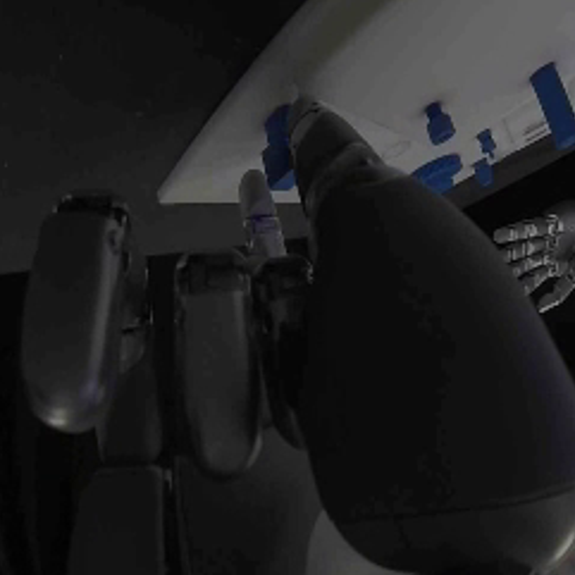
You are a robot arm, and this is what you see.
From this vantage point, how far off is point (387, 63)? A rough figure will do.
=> 4 in
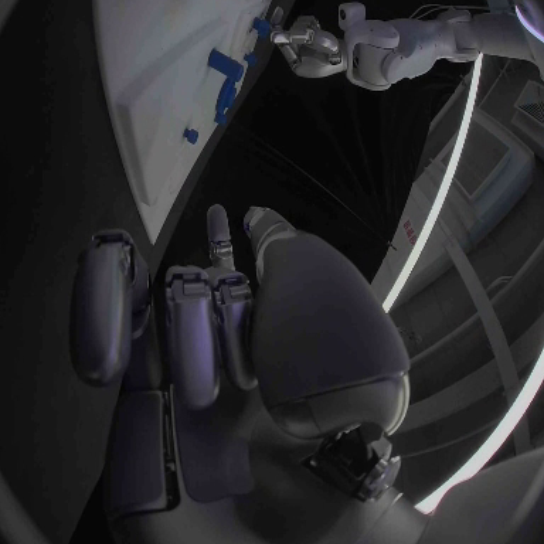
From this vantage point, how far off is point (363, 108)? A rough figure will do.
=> 29 in
